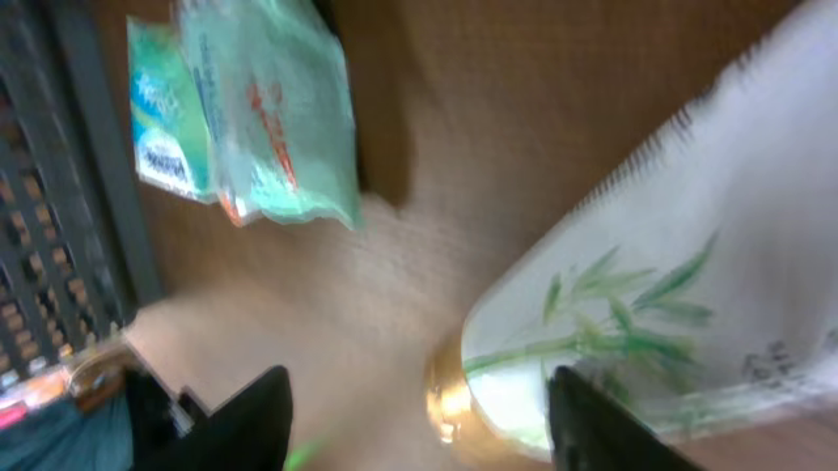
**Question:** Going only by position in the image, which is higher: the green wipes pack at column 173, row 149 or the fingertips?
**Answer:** the green wipes pack at column 173, row 149

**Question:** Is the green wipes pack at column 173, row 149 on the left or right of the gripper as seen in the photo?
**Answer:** left

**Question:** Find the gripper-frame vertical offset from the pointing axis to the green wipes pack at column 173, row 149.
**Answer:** up 2.4 cm

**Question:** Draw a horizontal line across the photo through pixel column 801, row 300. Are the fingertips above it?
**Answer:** no

